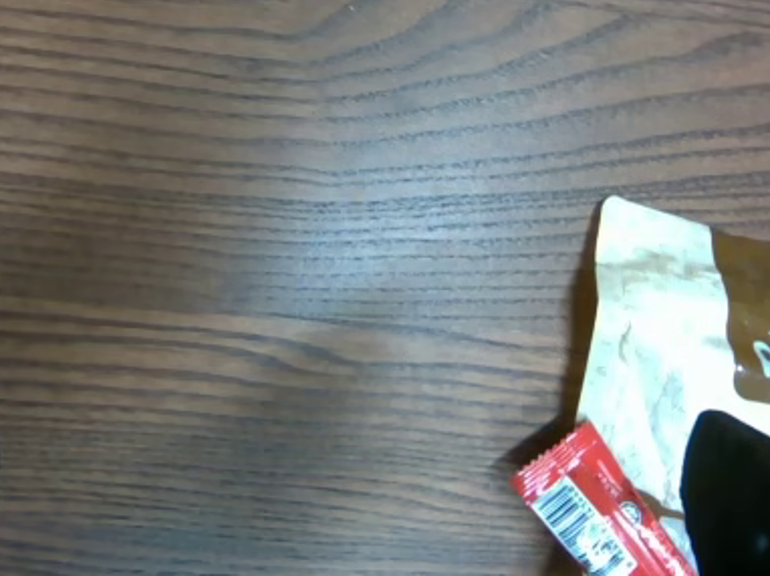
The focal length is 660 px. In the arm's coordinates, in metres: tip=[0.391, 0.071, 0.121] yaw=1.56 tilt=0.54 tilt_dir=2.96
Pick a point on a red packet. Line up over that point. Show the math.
Red packet: at (577, 488)
Spot straight below the gripper: (288, 343)
Gap right in the image: about 0.093 m
Gap up in the image: about -0.045 m
Image right, in the arm's axes = (cos(yaw), sin(yaw)) = (cos(1.56), sin(1.56)) = (0.011, 1.000)
Image up, in the arm's axes = (-sin(yaw), cos(yaw)) = (-1.000, 0.011)
Move = gap right * image right + gap up * image up = 0.093 * (0.011, 1.000) + (-0.045) * (-1.000, 0.011) = (0.046, 0.093) m
Goal = tip + move = (0.391, 0.071) + (0.046, 0.093) = (0.437, 0.164) m
Distance to move = sqrt(0.046^2 + 0.093^2) = 0.104 m
Lined up before moving (within 0.02 m)? 0.104 >= 0.02, so no
